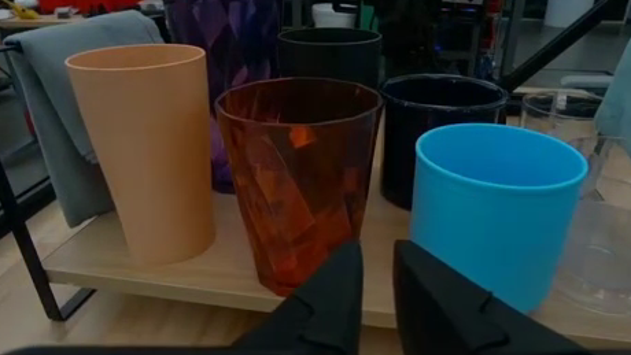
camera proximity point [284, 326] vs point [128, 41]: Point [284, 326].
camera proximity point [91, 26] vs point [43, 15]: Point [91, 26].
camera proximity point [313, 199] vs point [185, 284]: Point [313, 199].
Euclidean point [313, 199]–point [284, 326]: 186 mm.
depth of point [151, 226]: 302 mm.
